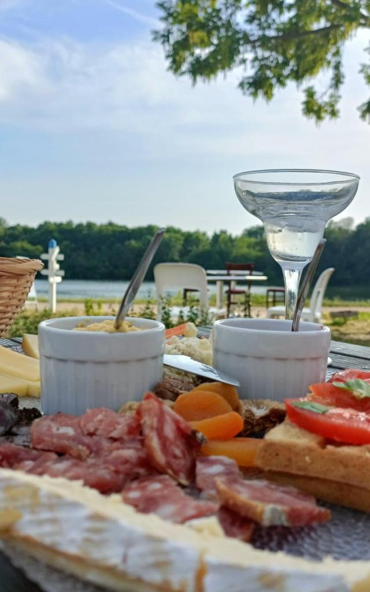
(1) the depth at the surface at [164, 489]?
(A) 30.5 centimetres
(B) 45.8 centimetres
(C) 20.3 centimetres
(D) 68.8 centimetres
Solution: B
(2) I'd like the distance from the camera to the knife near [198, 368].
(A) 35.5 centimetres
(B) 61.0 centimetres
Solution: B
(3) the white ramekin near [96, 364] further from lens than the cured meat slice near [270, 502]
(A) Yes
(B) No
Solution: A
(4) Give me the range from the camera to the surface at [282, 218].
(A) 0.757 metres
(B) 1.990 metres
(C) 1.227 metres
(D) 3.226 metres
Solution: A
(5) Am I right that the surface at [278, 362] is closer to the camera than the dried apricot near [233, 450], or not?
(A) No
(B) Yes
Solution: A
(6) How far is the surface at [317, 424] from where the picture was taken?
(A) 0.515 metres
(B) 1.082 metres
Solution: A
